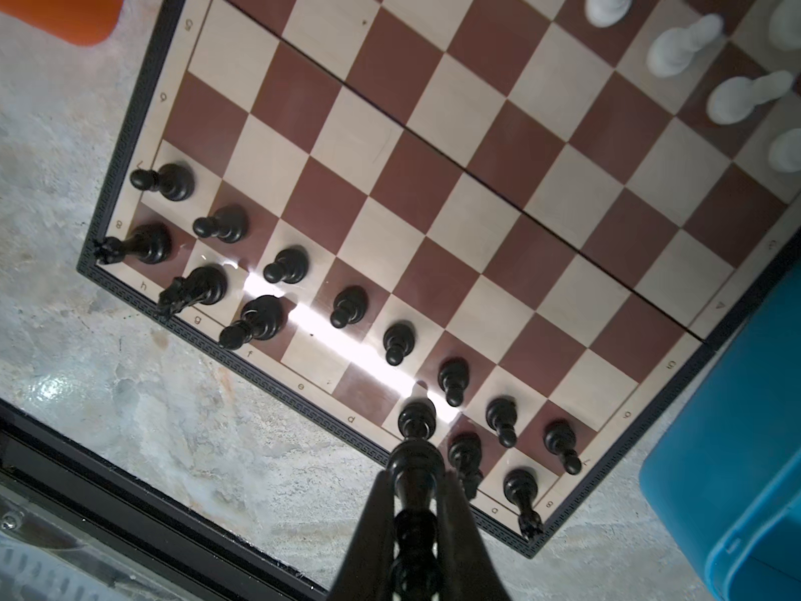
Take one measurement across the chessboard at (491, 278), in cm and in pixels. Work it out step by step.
Actual span ≈ 33.0 cm
Opposite edges: (91, 278), (778, 278)
Span in the image = 778 - 91 = 687 px
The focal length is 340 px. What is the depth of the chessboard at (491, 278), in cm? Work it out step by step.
Distance = focal length × actual span / span in the image = 340 × 33.0 / 687 = 16.3 cm
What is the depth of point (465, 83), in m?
0.142
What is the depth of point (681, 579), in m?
0.208
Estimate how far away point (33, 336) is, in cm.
20.3
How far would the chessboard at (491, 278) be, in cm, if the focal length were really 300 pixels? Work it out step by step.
Distance = focal length × actual span / span in the image = 300 × 33.0 / 687 = 14.4 cm
